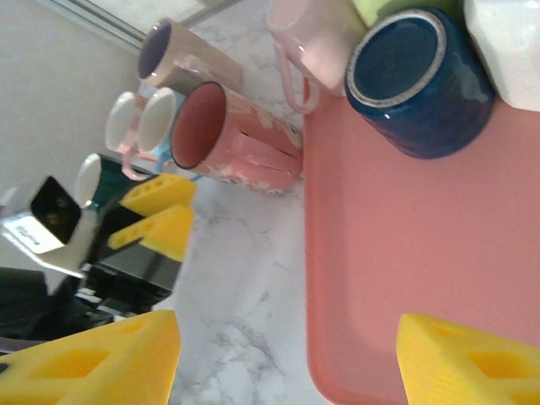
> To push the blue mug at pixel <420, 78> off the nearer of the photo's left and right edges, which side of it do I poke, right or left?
Left.
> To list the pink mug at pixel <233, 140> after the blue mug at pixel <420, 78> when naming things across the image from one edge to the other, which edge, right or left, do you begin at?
Right.
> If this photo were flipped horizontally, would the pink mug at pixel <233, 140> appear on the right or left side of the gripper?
Right.
